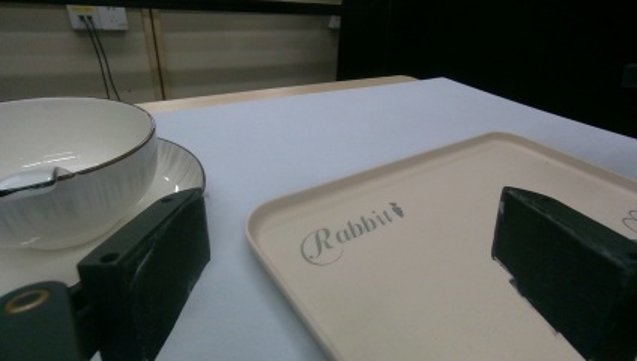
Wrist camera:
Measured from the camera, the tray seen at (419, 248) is 23.5 cm away.
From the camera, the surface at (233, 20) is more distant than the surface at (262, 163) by 108.0 cm.
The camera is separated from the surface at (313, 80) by 180.5 cm.
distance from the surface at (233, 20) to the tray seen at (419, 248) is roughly 144.7 cm
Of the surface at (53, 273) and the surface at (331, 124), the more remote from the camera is the surface at (331, 124).
